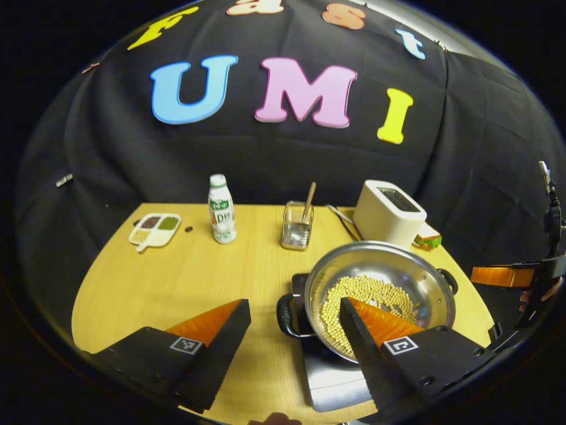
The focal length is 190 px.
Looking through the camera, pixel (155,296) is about 31.4 cm away.
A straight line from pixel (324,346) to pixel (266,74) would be 83.2 cm long.
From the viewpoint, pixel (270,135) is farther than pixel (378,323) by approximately 53.7 cm.
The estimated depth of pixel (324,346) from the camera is 22.3 cm.
